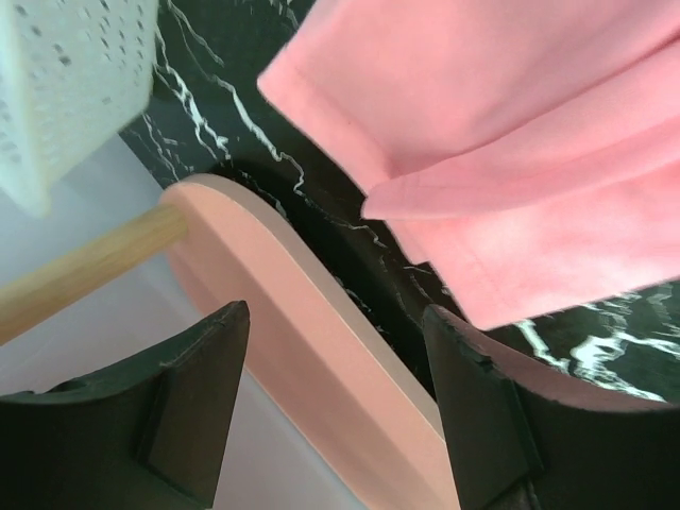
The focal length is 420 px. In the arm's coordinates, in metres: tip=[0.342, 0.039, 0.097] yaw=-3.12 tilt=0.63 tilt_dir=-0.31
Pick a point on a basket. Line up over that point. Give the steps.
Basket: at (77, 57)
Spot straight below the gripper: (430, 216)
Gap right in the image ≈ -0.173 m
Gap up in the image ≈ 0.058 m
Image right, in the arm's axes = (cos(yaw), sin(yaw)) = (cos(-3.12), sin(-3.12)) = (-1.000, -0.022)
Image up, in the arm's axes = (-sin(yaw), cos(yaw)) = (0.022, -1.000)
Move = gap right · image right + gap up · image up = -0.173 · (-1.000, -0.022) + 0.058 · (0.022, -1.000) = (0.174, -0.054) m
Target = tip + move = (0.342, 0.039) + (0.174, -0.054) = (0.516, -0.015) m
Length of the move = √(0.174² + (-0.054)²) = 0.182 m
Lined up to begin with (within 0.02 m)? 0.182 ≥ 0.02, so no
